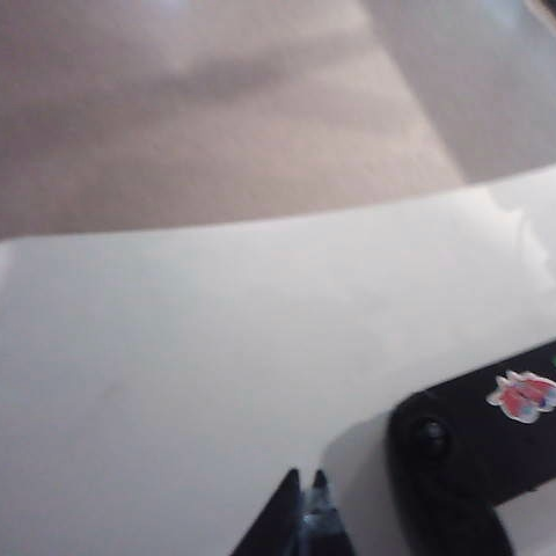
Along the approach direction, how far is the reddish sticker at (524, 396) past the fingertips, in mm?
207 millimetres along the approach axis.

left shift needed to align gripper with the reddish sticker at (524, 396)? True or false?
False.

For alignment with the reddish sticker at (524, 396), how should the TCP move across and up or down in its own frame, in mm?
Move the gripper 120 millimetres to the right and 161 millimetres down.

